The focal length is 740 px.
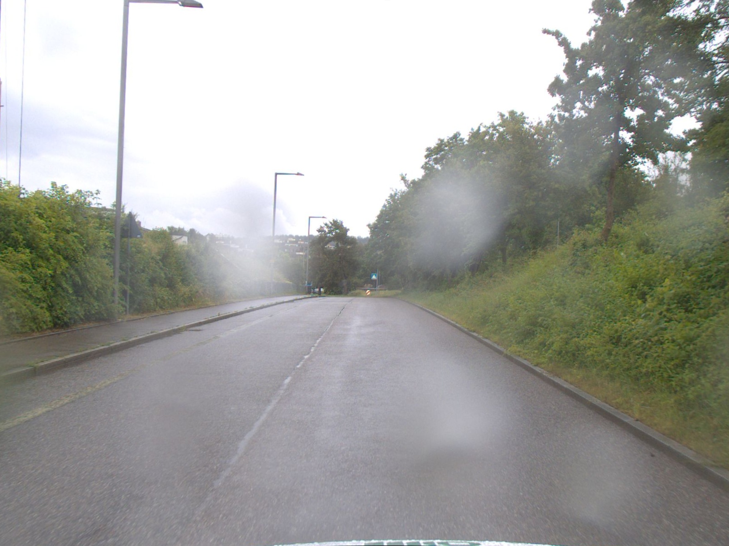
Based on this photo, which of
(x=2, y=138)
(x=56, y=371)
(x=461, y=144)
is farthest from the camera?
(x=461, y=144)

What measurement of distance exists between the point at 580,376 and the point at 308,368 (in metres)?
4.17

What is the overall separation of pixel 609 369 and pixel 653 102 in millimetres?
12446

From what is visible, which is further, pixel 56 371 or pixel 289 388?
pixel 56 371

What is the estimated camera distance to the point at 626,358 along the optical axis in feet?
31.2

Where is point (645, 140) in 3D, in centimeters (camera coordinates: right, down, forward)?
(795, -357, 2054)

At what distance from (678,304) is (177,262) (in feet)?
72.1

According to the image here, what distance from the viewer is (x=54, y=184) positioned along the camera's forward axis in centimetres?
1755

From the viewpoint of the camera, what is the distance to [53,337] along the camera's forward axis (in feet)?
48.8

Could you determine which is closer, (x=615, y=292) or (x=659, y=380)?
(x=659, y=380)

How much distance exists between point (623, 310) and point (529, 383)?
2.01 metres

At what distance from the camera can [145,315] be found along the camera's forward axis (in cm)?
2202

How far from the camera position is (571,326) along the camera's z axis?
12.0 meters

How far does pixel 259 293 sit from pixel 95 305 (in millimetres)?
29245

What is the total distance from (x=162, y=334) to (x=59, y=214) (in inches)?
137

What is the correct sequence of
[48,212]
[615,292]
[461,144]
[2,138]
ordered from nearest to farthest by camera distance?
1. [615,292]
2. [48,212]
3. [2,138]
4. [461,144]

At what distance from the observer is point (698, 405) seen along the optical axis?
7.17 meters

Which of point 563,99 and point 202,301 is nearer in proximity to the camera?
point 563,99

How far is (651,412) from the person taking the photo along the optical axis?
24.6 ft

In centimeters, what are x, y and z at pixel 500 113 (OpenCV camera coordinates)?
(679, -759, 3662)

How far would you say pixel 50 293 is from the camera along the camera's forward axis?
1571 centimetres

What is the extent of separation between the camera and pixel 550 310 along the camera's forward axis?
44.4ft

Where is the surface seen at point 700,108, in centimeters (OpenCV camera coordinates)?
(406, -190, 877)
